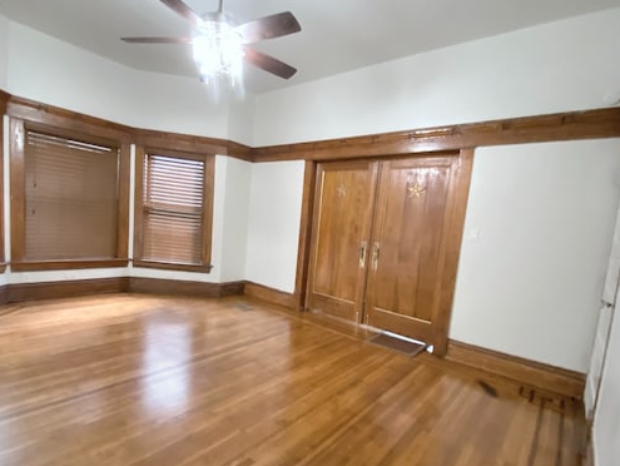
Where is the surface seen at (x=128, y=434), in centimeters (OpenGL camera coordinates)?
(-102, -113, -181)

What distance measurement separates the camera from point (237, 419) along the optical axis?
6.71 feet

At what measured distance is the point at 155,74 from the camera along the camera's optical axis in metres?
4.66

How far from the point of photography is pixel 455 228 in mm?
3384

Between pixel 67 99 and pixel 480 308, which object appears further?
pixel 67 99

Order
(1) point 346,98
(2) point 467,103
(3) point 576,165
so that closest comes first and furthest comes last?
(3) point 576,165, (2) point 467,103, (1) point 346,98

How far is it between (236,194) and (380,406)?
358 cm

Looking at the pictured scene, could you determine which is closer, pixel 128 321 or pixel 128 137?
pixel 128 321

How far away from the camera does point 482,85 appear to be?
3.37m

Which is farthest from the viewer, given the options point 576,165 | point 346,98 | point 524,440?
point 346,98

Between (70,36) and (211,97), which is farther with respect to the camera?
(211,97)

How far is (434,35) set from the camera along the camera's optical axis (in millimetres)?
3411

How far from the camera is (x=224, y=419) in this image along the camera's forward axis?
2033 millimetres

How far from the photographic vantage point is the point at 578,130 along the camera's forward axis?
2.86 meters

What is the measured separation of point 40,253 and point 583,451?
5344 mm

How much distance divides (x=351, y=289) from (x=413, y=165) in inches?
63.4

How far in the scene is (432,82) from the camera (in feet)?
12.0

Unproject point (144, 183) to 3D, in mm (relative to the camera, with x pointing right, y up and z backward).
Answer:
(-2309, 671, -4708)

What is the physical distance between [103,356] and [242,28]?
271 cm

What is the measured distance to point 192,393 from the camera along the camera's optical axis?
7.48 ft

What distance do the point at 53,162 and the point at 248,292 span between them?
300cm

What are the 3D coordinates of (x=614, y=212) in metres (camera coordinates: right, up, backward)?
(2.28, 0.14, -2.70)

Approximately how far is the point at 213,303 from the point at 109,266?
1513mm
